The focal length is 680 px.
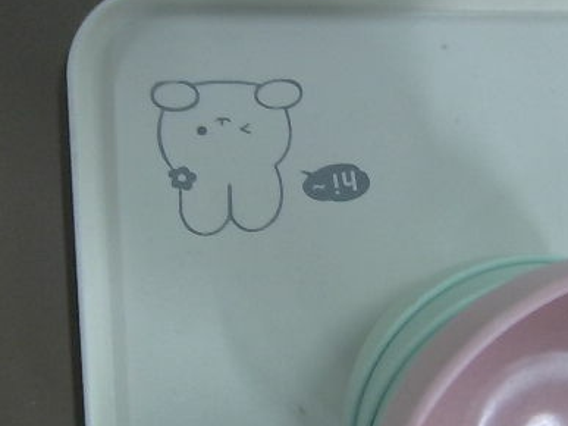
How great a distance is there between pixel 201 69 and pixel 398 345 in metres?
0.13

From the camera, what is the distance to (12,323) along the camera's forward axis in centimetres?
27.4

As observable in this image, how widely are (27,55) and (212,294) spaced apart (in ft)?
0.38

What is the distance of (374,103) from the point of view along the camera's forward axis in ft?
0.92

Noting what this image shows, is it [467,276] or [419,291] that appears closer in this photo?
[467,276]

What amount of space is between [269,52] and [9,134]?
0.341 ft

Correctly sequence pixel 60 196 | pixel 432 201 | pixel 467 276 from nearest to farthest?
pixel 467 276 → pixel 60 196 → pixel 432 201

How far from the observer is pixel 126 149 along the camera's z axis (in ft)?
0.88

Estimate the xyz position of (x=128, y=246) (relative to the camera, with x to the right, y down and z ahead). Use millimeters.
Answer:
(-61, 13, 274)

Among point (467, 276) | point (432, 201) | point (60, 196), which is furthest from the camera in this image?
point (432, 201)

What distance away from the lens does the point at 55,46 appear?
0.26 meters

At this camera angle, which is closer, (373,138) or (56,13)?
(56,13)

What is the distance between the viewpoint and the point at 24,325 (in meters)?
0.28

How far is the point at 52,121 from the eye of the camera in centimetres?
26.4

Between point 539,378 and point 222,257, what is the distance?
0.13 meters

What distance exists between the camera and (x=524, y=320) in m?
0.23

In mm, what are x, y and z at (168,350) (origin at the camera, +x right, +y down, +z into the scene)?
(-47, 56, 283)

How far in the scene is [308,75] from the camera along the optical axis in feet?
0.90

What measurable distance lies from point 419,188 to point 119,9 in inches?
5.49

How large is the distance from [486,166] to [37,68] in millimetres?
186

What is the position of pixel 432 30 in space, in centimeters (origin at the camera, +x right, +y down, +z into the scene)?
(6.1, -7.6, 27.7)

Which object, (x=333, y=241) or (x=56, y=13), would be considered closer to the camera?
(x=56, y=13)

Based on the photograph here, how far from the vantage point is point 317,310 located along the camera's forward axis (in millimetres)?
290
